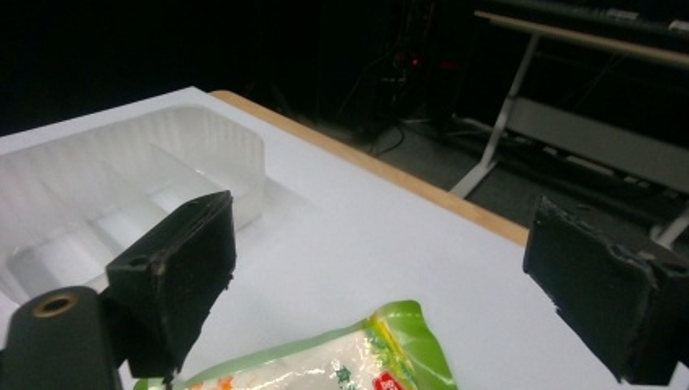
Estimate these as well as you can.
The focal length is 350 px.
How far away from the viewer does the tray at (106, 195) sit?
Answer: The camera is 378 mm from the tray at (106, 195).
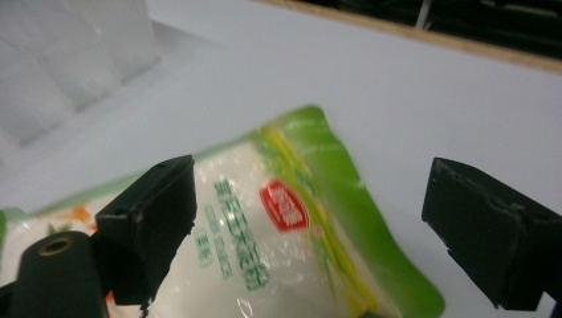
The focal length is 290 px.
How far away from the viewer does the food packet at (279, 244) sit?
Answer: The camera is 147 mm from the food packet at (279, 244).
